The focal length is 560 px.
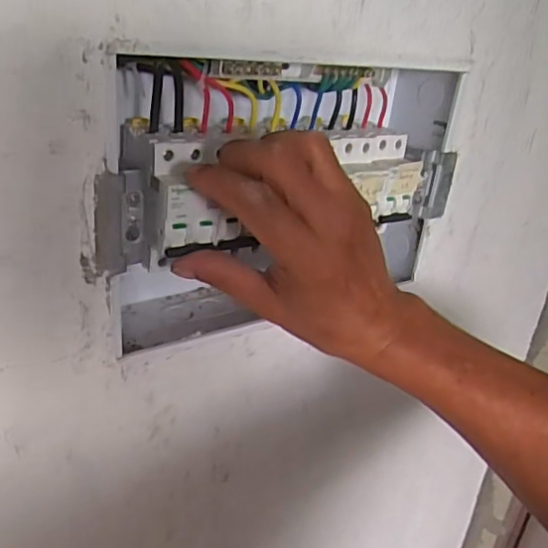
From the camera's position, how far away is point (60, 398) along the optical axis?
1.107 ft

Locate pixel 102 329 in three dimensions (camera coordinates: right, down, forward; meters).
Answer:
(-0.102, 0.033, 0.335)

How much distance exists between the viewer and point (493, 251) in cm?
56.1

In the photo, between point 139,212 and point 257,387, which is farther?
point 257,387

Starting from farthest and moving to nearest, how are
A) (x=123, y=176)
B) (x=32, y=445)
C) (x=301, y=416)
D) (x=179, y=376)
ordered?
(x=301, y=416) → (x=179, y=376) → (x=32, y=445) → (x=123, y=176)

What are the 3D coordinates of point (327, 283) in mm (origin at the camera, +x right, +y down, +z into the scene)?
(29, 5, 307)

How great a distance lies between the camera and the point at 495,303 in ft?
1.970

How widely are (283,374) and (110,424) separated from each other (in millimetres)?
147

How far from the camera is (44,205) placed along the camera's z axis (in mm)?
284

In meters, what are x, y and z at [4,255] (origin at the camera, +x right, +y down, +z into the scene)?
(-0.136, -0.009, 0.283)

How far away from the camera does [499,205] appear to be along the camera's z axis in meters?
0.534

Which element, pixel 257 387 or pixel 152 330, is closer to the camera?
pixel 152 330

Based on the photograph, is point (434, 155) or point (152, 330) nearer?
point (152, 330)

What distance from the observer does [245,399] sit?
0.447 m

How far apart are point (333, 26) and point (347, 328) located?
0.186m

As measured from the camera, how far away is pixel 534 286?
2.180 feet

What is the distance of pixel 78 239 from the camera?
0.302m

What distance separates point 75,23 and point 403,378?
260 mm

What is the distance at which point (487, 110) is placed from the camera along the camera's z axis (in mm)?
466

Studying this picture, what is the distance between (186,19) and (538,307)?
56.6 cm

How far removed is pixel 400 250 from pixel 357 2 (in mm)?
232

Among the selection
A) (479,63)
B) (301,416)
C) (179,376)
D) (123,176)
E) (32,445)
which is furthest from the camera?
(301,416)

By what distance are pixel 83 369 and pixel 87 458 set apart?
6.8 cm
